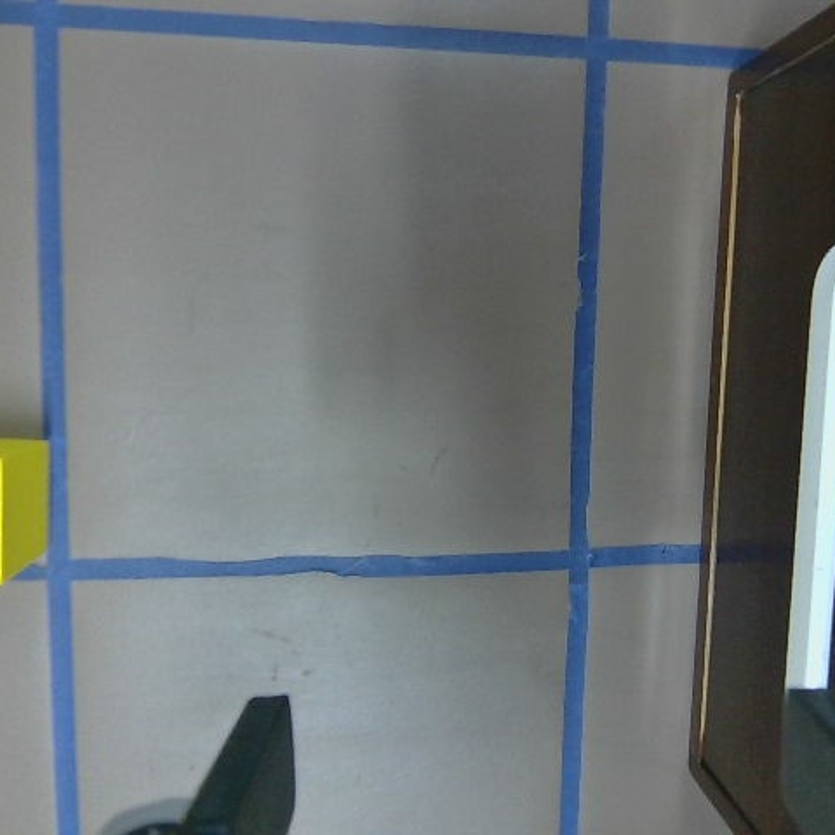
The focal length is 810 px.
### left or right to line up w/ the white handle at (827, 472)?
right

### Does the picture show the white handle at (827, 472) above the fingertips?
yes

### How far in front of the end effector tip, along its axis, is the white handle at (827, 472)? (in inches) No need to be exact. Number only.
3

